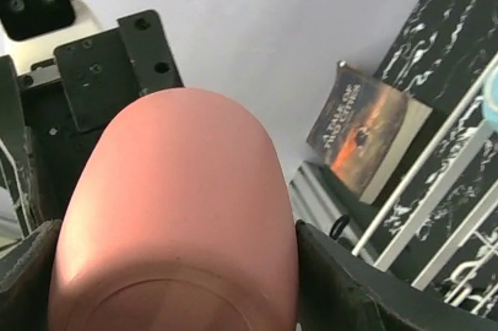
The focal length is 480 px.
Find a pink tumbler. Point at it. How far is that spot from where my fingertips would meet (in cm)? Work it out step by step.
Where the fingertips would meet: at (183, 229), depth ≈ 14.9 cm
Pink tumbler: at (178, 273), depth ≈ 9.7 cm
Ahead = object depth - fingertip depth = 9.7 - 14.9 = -5.2 cm
Right of the fingertips ≈ 0.0 cm
Down from the fingertips ≈ 0.2 cm
Total distance = √(ahead² + right² + down²) = √((-5.2)² + 0.0² + 0.2²) = 5.2 cm
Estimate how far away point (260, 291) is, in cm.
9.9
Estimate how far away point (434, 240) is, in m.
0.522
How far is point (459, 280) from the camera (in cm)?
47.3
